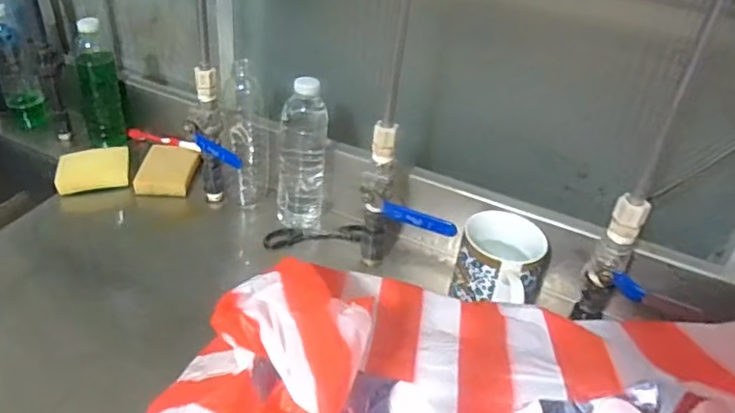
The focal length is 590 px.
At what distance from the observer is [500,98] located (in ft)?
2.58

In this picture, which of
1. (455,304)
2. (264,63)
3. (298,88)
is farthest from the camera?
(264,63)

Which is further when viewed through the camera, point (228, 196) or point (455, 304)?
point (228, 196)

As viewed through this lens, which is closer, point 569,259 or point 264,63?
point 569,259

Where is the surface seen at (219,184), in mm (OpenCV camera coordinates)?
(-212, -32, 824)

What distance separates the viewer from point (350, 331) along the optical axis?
1.062 feet

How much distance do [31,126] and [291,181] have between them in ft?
1.72

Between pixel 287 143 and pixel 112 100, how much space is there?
345mm

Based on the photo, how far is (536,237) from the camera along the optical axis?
2.308 feet

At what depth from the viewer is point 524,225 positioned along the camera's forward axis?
2.327ft

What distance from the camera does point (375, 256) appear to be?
2.464 ft

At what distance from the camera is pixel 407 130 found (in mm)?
832

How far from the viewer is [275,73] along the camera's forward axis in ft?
2.85

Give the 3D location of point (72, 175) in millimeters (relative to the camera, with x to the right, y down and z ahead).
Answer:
(-425, -44, 813)

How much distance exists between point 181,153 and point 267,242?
0.688 feet

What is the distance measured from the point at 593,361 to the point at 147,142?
29.83 inches

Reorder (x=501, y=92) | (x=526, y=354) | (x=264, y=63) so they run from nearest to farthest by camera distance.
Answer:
(x=526, y=354) < (x=501, y=92) < (x=264, y=63)

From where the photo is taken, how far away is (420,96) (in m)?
0.82

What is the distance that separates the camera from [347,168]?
0.80 meters

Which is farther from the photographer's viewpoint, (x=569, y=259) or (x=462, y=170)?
(x=462, y=170)

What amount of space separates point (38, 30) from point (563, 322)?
80.4cm

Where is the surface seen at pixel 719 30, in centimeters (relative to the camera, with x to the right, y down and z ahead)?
(42.3, -21.6, 75.5)

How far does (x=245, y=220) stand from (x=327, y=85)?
23.6cm
